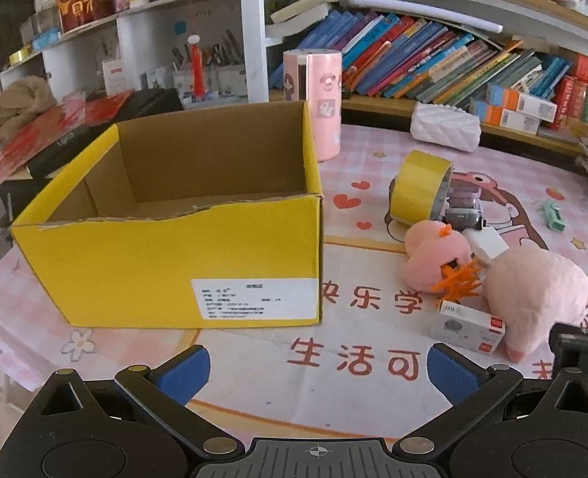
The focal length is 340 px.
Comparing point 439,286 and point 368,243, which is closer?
point 439,286

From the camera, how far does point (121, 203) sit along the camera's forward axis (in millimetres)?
382

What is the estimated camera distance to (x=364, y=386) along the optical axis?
216mm

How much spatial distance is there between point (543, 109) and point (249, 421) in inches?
28.25

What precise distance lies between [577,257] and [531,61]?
1.507ft

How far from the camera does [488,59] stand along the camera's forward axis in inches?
20.85

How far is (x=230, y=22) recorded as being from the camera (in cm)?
82.2

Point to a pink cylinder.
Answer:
(314, 99)

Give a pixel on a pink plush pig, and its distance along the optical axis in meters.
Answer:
(539, 297), 0.189 meters

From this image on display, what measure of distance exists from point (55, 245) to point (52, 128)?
2.375 ft

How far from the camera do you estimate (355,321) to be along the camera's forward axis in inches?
10.33

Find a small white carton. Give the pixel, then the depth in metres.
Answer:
(467, 329), 0.221 metres

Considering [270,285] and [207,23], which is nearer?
[270,285]

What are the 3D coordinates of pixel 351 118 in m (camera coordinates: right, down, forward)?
(0.114, -0.249, 0.654)

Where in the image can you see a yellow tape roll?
[419, 189]

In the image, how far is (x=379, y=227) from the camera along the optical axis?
36.1cm

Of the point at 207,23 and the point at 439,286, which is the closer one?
the point at 439,286

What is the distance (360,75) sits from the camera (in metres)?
0.64

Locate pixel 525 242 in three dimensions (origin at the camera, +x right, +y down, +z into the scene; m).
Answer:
(0.275, -0.001, 0.332)

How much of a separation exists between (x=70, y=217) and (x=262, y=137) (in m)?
0.23

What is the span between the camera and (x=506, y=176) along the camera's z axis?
46.7 centimetres
